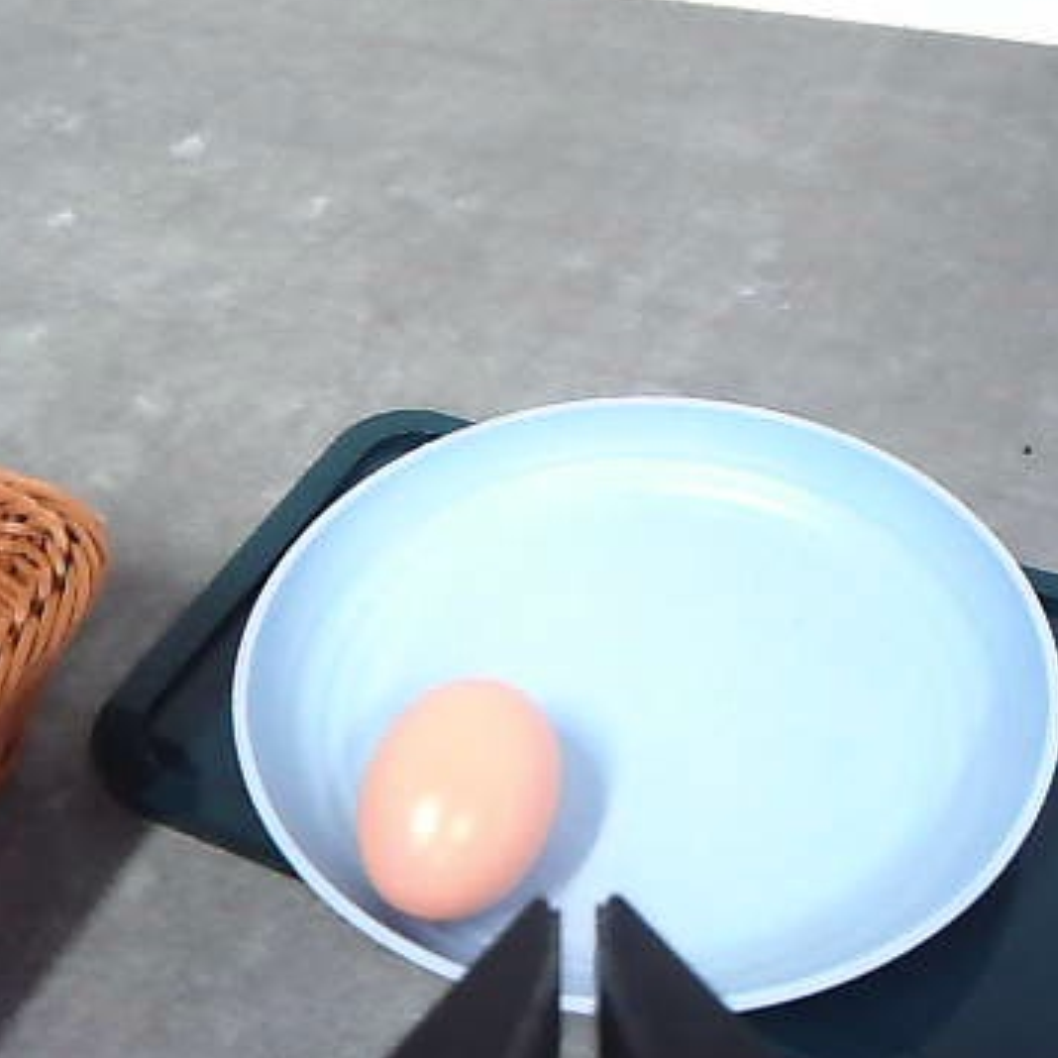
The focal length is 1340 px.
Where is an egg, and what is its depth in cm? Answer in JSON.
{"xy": [459, 803], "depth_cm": 28.7}
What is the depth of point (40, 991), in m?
0.309
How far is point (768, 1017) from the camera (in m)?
0.291
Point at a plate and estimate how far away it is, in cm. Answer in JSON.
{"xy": [780, 649], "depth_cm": 35.9}
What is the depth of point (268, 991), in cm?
30.6
